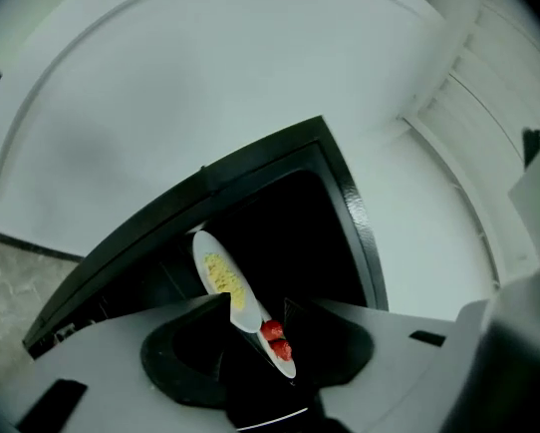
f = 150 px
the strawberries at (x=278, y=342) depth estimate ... 19 cm.
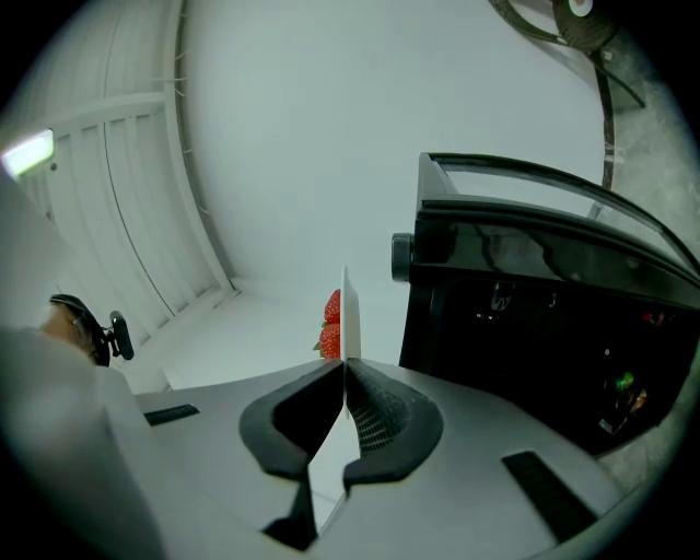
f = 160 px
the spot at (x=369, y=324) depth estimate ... 96 cm.
